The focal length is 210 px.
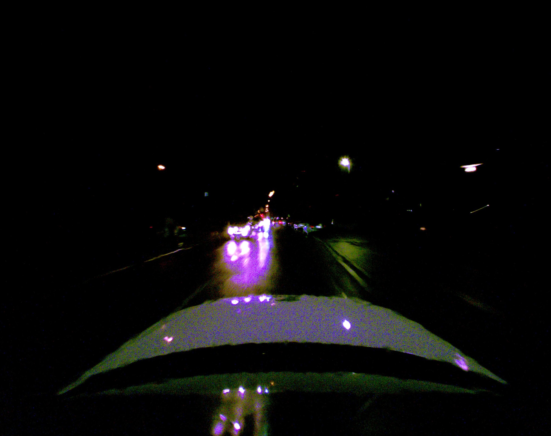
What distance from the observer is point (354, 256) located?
7861 mm

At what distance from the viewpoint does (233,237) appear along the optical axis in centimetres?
1725

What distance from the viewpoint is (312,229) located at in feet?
70.0

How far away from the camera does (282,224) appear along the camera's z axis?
65.5 metres

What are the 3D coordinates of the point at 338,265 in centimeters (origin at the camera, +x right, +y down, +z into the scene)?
(193, 158, 674)

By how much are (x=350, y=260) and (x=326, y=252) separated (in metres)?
2.36

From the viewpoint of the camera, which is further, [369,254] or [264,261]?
[369,254]

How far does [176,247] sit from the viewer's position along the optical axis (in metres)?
11.5

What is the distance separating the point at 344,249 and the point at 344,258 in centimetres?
260

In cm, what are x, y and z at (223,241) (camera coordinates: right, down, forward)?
(-414, 181, 1537)

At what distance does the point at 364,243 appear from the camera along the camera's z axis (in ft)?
42.2

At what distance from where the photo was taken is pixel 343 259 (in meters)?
7.56

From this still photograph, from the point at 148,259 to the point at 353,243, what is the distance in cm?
1138

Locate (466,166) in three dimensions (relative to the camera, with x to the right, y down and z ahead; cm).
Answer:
(1250, -329, 1380)

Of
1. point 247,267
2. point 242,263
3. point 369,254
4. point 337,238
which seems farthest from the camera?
point 337,238

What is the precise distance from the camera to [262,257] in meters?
8.31

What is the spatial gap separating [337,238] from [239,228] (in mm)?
8481

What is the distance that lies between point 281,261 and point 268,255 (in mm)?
1355

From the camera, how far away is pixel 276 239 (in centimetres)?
1632

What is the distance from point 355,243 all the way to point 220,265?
8.93 m

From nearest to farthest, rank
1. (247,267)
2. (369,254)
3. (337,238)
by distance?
(247,267) → (369,254) → (337,238)

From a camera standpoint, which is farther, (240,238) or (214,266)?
(240,238)

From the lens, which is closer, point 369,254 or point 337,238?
point 369,254
